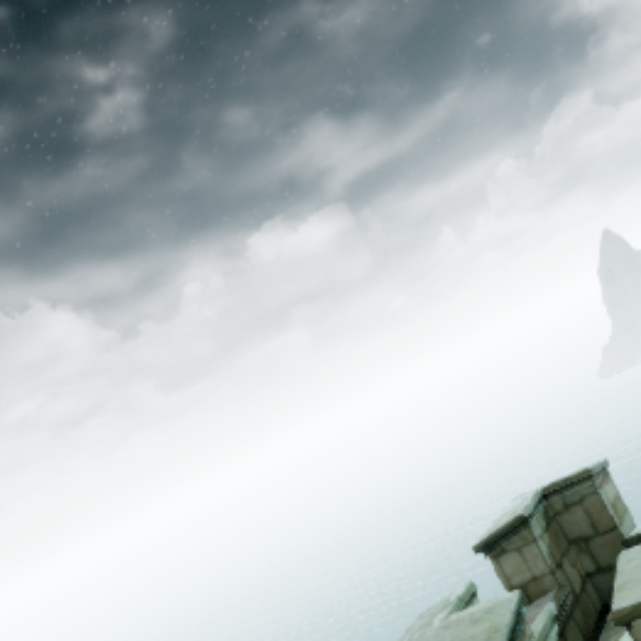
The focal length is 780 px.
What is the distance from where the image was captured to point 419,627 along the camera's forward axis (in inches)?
247

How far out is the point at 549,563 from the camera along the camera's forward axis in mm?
7730

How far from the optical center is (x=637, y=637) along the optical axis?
15.1ft

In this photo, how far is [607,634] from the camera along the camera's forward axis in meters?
7.56

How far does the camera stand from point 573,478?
809cm

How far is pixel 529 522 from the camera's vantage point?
779 cm

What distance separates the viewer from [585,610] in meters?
7.80

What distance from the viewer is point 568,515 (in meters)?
8.17

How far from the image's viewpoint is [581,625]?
7589 millimetres

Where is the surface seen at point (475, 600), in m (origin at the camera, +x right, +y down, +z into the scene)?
(1.32, 2.26, 6.42)

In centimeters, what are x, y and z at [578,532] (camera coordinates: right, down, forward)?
(279, 223, 815)
